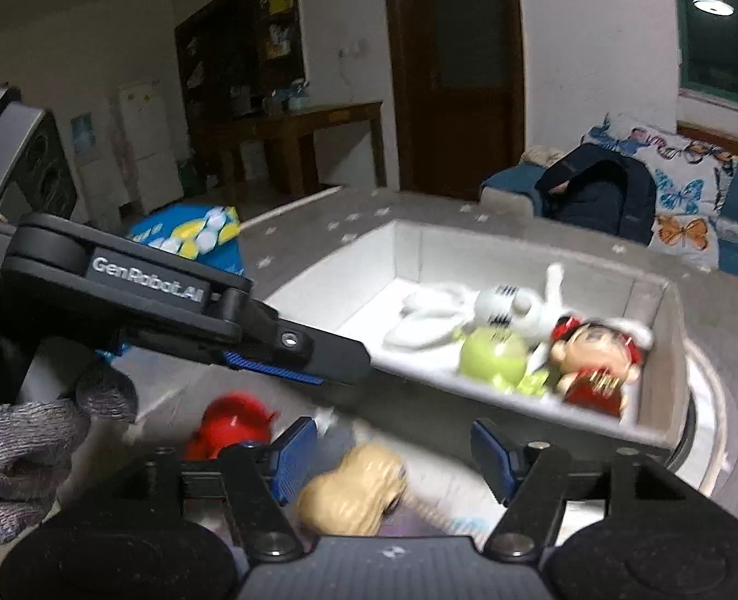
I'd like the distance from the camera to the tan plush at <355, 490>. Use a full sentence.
Relative to the camera, the tan plush at <355, 490> sits at a depth of 7.5 in.
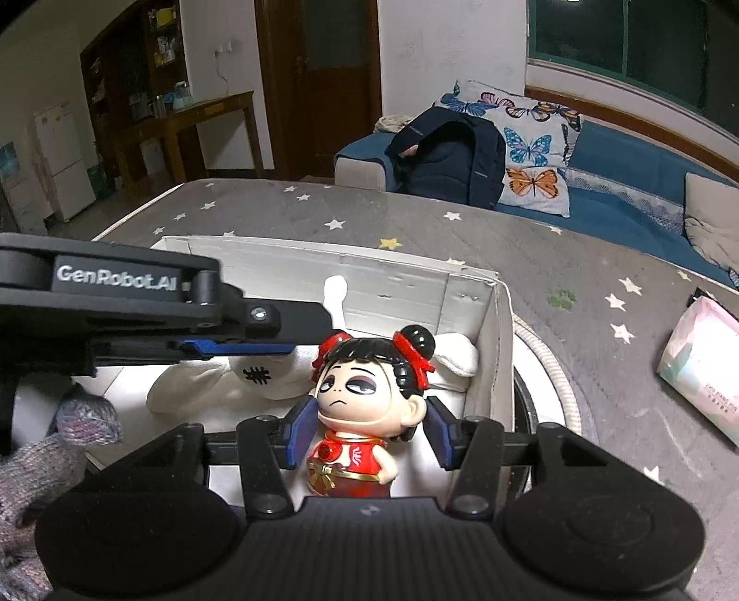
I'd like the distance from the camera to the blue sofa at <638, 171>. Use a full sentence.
Relative to the camera, the blue sofa at <638, 171> sits at a depth of 44.9 in.
